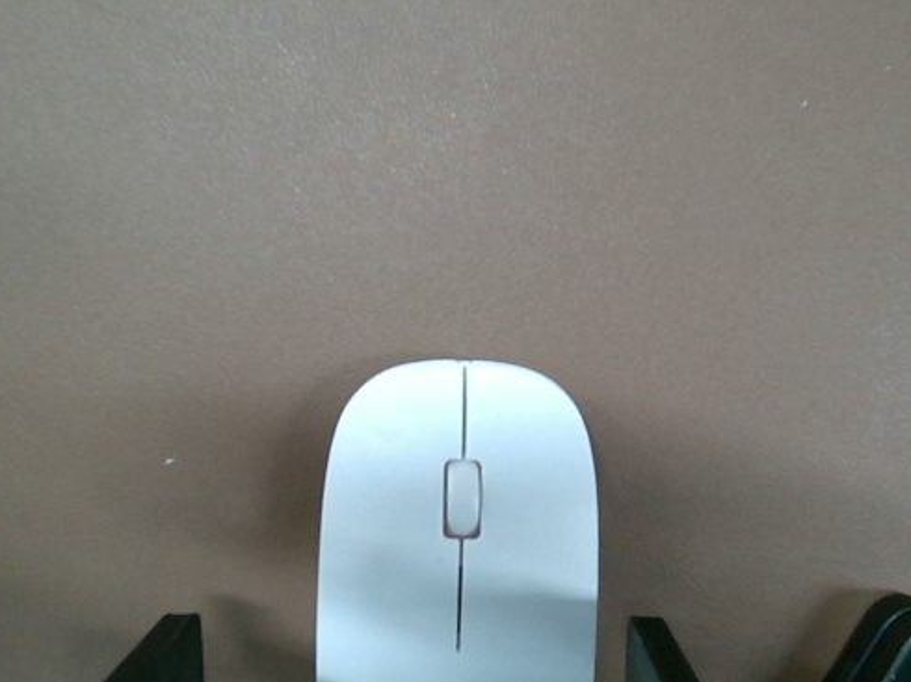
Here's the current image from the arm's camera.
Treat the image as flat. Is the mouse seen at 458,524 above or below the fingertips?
The mouse seen at 458,524 appears above the fingertips in the image.
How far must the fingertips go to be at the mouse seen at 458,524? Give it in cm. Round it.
4 cm, roughly.
